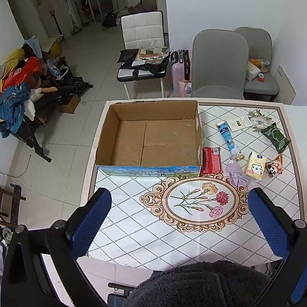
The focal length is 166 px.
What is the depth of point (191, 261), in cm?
42.8
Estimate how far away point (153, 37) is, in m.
1.367
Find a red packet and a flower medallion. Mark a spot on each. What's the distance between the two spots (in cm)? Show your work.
Red packet: pixel (211, 160), depth ≈ 58.0 cm
Flower medallion: pixel (199, 202), depth ≈ 52.9 cm
Offset across the image ≈ 14.5 cm
Depth offset = 58.0 - 52.9 = 5.1 cm
Distance = √(offset across the image² + depth offset²) = √(14.5² + 5.1²) = 15.4 cm
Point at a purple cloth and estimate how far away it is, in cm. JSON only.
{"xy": [237, 175], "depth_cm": 52.8}
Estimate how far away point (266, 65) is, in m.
1.292
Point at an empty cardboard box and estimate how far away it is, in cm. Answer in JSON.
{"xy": [148, 140], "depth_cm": 64.3}
